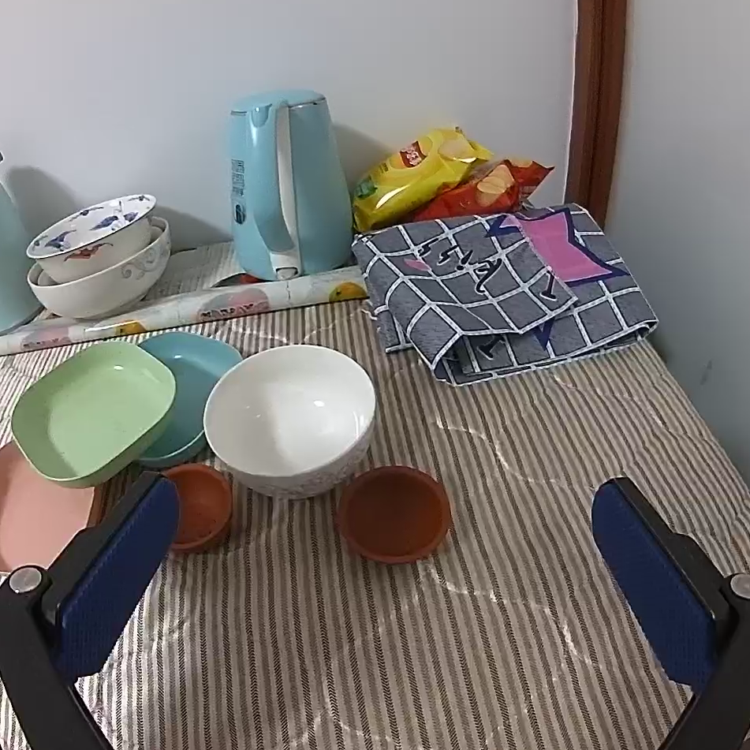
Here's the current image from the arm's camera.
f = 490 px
Q: To slip past the grey checked cloth at (488, 295) without contact, should the gripper travel along the left or right part of the frame? Return JSON.
A: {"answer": "left"}
Q: Of the two upright gridlines in a rule-of-thirds overlay, which one, right or left, is closer to the teal plate at (195, 359)? Return JSON.
A: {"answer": "left"}
Q: Would a gripper starting at the right edge of the image have less or more risk of hitting the grey checked cloth at (488, 295) than one at the left edge? Return JSON.
A: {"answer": "more"}
